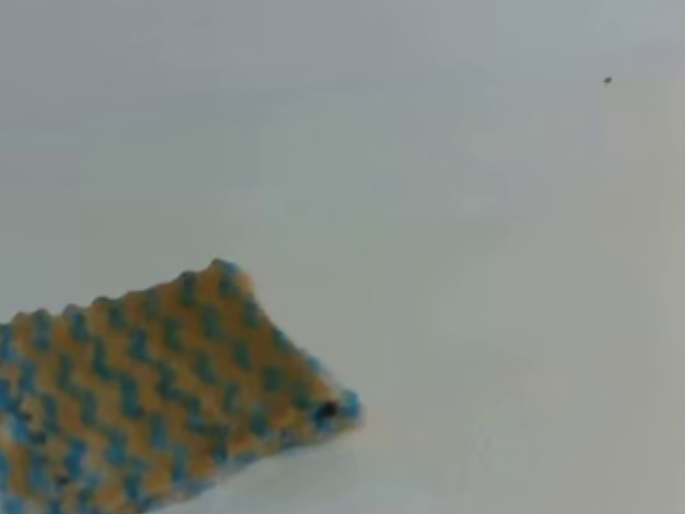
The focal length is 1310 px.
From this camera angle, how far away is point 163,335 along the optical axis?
0.450 m

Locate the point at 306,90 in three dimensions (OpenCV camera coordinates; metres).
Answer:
(-0.017, -0.077, 0.626)

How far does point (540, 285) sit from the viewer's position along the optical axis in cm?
50.1

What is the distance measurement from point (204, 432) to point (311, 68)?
260mm

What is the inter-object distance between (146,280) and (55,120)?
0.448 ft

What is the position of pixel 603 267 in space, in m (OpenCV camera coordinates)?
(0.097, 0.005, 0.512)

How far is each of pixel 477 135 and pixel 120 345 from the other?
0.713ft

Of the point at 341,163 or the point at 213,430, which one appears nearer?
the point at 213,430

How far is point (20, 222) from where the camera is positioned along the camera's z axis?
527mm

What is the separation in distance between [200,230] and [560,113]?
0.184 meters

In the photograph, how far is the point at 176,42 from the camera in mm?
599

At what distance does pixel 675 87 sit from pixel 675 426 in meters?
0.241

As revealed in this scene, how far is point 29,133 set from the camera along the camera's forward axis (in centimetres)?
58.9

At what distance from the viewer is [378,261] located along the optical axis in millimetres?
511

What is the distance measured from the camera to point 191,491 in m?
0.393

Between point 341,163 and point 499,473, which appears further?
point 341,163

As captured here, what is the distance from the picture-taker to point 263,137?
0.592 meters

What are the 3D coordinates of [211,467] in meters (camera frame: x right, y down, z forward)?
(-0.039, 0.063, 0.392)

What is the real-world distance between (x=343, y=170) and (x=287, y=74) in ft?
0.247

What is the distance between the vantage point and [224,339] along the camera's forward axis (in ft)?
1.469
